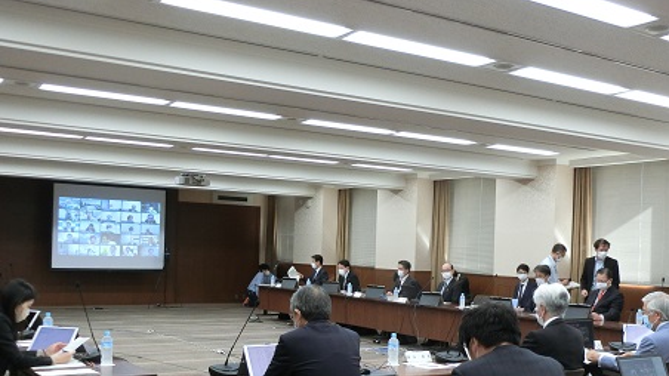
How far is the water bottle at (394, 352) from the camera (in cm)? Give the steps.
Opposite edges: (393, 332), (393, 367)
True span ≈ 21.7 cm
Span in the image = 367 - 332 = 35 px
Focal length ≈ 810 px
Depth = focal length · true span / span in the image = 810 · 21.7 / 35 = 502.2 cm
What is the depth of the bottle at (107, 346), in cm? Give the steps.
Opposite edges: (106, 330), (106, 366)
True span ≈ 21.6 cm
Span in the image = 366 - 330 = 36 px
Depth = focal length · true span / span in the image = 810 · 21.6 / 36 = 486.0 cm
